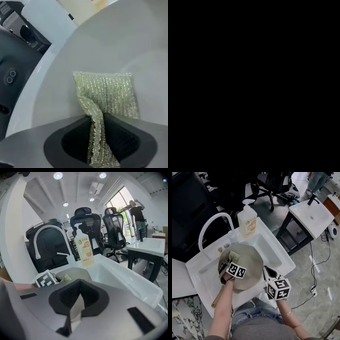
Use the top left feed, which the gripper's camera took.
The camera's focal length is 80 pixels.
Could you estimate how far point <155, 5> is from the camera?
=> ~6.9 cm
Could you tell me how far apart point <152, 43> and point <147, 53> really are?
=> ~2.0 cm
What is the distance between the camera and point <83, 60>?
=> ~12.0 cm
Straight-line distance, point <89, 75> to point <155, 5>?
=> ~15.6 cm
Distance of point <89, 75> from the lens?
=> ~13.0 cm
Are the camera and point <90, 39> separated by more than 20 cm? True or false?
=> false
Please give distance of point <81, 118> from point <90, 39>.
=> ~11.0 cm
